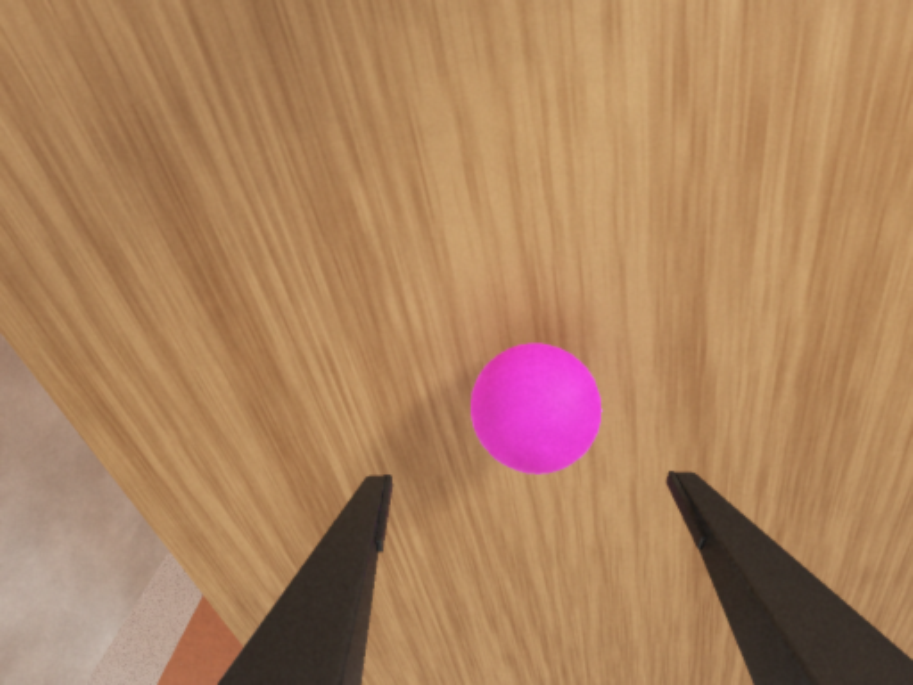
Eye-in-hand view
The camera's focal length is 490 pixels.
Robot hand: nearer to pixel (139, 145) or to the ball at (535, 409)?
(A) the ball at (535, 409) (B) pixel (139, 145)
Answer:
A
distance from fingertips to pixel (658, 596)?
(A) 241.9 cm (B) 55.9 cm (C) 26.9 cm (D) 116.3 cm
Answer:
C
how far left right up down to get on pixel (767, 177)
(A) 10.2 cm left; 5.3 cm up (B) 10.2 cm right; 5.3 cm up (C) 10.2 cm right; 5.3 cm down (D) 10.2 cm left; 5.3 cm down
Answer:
B
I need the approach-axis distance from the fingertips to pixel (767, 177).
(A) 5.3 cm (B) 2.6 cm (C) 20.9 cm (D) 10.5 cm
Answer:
D
